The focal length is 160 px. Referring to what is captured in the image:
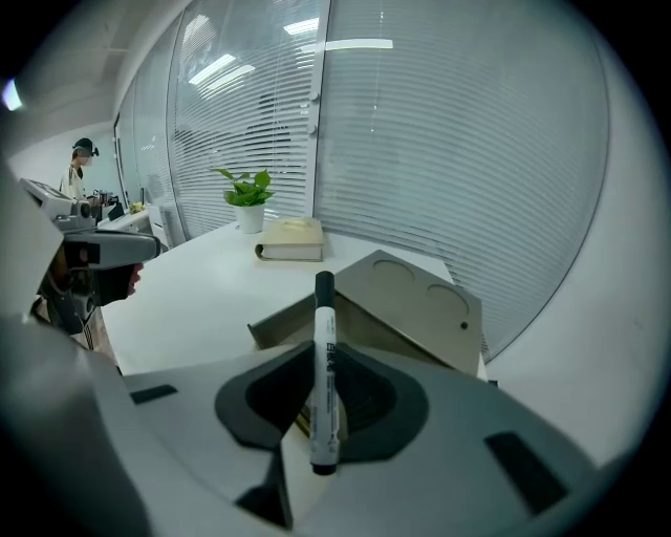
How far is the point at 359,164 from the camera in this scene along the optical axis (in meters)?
0.412

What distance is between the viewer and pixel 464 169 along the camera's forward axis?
314 mm

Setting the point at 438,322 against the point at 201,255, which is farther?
the point at 201,255

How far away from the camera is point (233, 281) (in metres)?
0.288

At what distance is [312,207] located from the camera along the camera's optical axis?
511 mm

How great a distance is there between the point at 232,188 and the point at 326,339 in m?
0.768

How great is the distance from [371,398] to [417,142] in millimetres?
525

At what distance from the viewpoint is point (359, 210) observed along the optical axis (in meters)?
0.483

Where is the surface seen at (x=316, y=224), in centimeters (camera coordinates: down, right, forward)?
(-12.7, -4.7, 45.8)

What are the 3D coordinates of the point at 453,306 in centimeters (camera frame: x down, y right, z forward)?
(6.2, 19.3, 21.2)

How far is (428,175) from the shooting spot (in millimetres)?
363

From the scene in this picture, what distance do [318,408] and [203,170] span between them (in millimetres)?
1000

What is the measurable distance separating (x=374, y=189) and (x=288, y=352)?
474 millimetres

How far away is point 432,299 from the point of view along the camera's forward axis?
22.5 cm

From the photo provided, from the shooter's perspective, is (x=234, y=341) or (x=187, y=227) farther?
(x=187, y=227)

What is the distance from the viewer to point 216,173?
57.7cm

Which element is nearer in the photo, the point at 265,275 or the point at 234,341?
the point at 234,341
